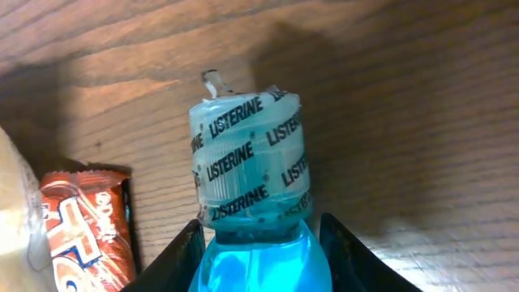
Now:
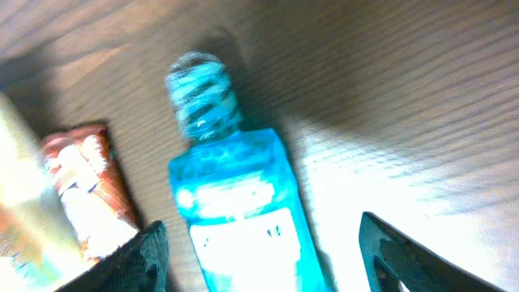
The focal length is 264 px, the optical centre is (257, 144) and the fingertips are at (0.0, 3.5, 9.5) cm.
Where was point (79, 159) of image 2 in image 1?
[83, 220]
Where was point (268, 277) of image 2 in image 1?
out of view
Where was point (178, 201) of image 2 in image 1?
out of view
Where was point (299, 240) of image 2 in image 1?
out of view
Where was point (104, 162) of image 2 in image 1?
[111, 231]
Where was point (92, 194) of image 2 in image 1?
[87, 271]
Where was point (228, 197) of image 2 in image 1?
out of view
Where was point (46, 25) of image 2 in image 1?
[81, 34]
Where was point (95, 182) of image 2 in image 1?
[94, 256]
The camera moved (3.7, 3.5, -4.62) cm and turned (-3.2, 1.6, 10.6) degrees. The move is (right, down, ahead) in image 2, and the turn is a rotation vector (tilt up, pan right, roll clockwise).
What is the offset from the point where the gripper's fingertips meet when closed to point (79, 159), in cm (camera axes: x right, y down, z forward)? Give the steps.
Same point in image 1: (83, 220)
Lens distortion: small
With the camera's turn undone = (83, 220) rotated by (3.2, -1.6, -10.6) degrees = (91, 237)
Parallax in y = 237 - 159 = 78 px
Pixels from centre = 237 - 144 = 93 px
Depth = (focal length · move down - pixels from centre · move ahead) / parallax = (264 · 3.5 - 93 · (-4.62)) / 78 = (924 - (-429.66)) / 78 = 1353.66 / 78 = 17.4 cm
Right of the camera = (x - centre x) · depth / focal length = (79 - 257) · 17.4 / 264 = -11.7 cm
Down from the camera = (y - centre y) · depth / focal length = (159 - 144) · 17.4 / 264 = 1.0 cm
Offset = (right, down, depth) - fingertips = (-11.7, 1.0, 17.4) - (0.0, 3.5, 9.5) = (-11.7, -2.5, 7.9) cm
Between the fingers? no
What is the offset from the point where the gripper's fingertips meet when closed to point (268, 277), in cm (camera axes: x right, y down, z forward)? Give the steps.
Same point in image 1: out of view, so can't triangulate
Depth ≈ 12.8 cm
Right of the camera = (x - centre x) · depth / focal length = (268 - 257) · 12.8 / 264 = 0.5 cm
Down from the camera = (y - centre y) · depth / focal length = (277 - 144) · 12.8 / 264 = 6.4 cm
Offset = (right, down, depth) - fingertips = (0.5, 6.4, 12.8) - (0.0, 3.5, 9.5) = (0.5, 2.9, 3.3) cm
Between the fingers? no
